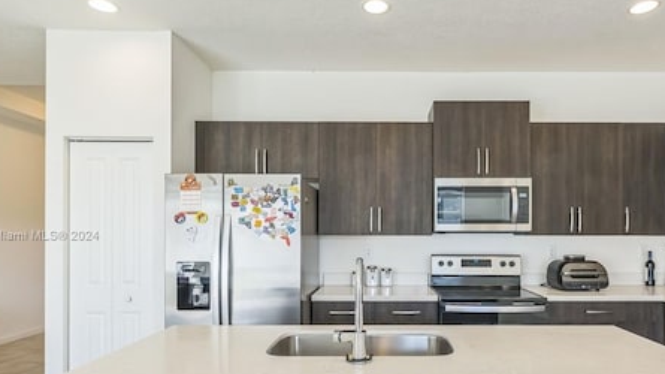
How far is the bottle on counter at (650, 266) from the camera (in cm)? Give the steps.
Endpoints: (650, 250), (650, 286)
True size: about 29.8 cm
Size in the image = 286 - 250 = 36 px
Focal length: about 470 px
Depth = focal length * true size / size in the image = 470 * 29.8 / 36 = 389.1 cm
